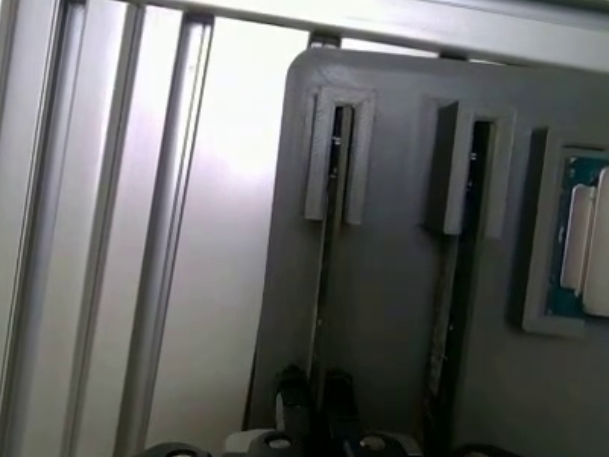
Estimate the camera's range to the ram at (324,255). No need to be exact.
~7 in
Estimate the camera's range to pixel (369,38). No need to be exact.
~7 in
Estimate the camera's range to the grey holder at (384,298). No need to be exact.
~7 in
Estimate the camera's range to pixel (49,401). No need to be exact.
~7 in
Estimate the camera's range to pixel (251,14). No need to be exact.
~7 in
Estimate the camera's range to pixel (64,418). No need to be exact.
~7 in
